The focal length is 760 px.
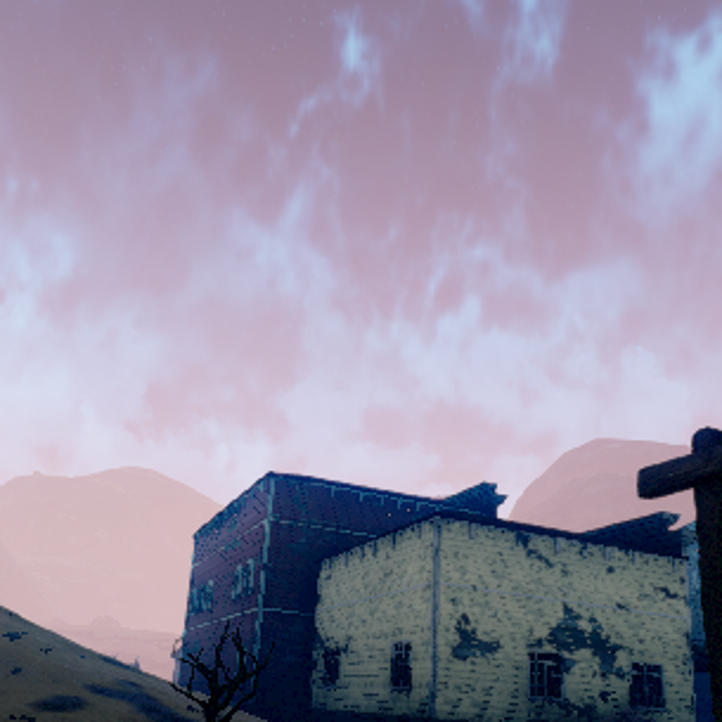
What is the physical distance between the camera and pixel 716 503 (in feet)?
10.6

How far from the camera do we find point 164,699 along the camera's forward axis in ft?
52.2

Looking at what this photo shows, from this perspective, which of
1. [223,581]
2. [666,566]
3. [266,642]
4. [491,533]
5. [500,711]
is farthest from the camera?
[223,581]

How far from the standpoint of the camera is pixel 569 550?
25.2 meters

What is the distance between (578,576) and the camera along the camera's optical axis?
25.0 metres

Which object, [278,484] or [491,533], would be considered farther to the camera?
[278,484]

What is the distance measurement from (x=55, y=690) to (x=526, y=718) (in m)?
14.5

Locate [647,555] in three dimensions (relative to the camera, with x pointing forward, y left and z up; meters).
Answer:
(26.46, -9.91, -6.94)

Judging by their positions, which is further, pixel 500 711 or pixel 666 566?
pixel 666 566

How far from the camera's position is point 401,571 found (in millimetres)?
24850

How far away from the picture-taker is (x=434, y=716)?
68.7ft

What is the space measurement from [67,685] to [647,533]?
22.2m

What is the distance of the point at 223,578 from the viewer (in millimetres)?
38193

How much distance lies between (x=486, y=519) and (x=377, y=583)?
463 centimetres

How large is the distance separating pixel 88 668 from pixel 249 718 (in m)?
4.03

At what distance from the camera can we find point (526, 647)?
23099 millimetres

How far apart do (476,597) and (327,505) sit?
12.7 m

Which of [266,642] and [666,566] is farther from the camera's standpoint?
[266,642]

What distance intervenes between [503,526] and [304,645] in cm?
1240

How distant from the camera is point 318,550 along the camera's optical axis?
33.6 meters

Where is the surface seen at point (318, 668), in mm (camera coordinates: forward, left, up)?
(29323, 1760, -12688)

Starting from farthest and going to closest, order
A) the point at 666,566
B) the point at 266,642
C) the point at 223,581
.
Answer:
1. the point at 223,581
2. the point at 266,642
3. the point at 666,566

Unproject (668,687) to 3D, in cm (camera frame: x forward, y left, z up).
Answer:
(2476, -1027, -1106)
